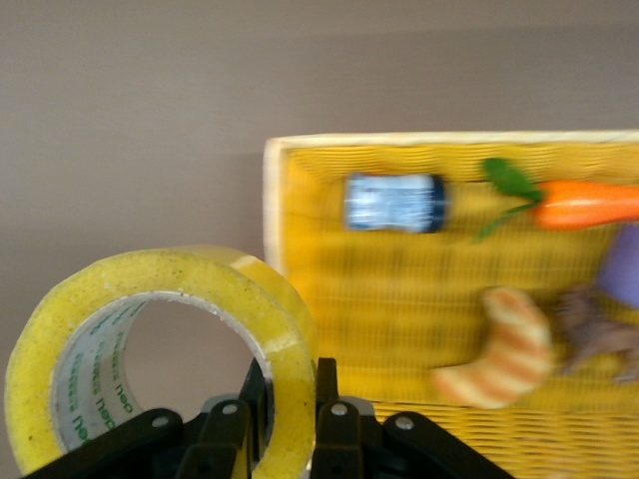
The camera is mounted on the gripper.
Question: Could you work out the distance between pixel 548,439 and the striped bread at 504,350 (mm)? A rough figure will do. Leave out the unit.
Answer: 98

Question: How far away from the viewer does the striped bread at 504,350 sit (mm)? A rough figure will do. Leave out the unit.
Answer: 335

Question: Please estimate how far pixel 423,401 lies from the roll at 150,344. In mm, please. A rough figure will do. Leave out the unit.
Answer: 281

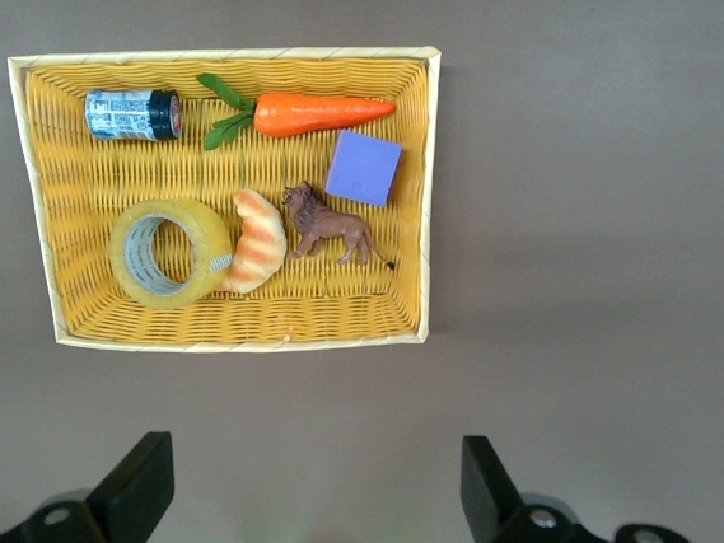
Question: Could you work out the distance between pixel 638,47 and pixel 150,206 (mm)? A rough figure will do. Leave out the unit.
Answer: 530

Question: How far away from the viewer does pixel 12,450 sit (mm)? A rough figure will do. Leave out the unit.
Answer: 596

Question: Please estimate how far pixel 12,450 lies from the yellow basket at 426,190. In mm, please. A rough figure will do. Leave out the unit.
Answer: 590

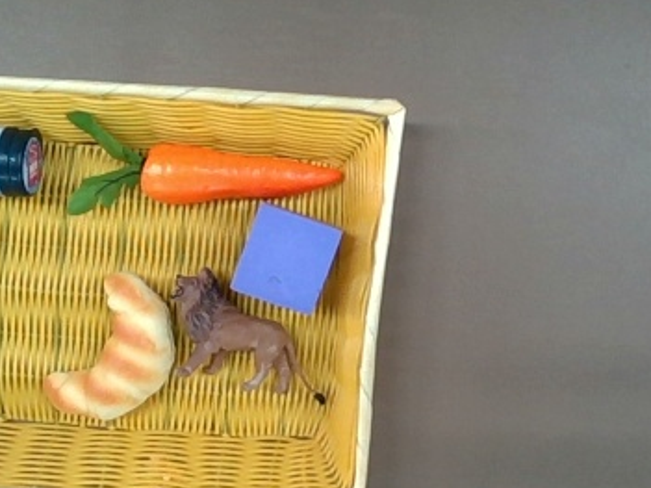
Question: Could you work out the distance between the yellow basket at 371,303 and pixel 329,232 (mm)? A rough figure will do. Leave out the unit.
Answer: 56

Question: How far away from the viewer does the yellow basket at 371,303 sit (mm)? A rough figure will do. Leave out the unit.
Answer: 486

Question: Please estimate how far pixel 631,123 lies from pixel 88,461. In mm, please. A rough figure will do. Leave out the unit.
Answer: 480

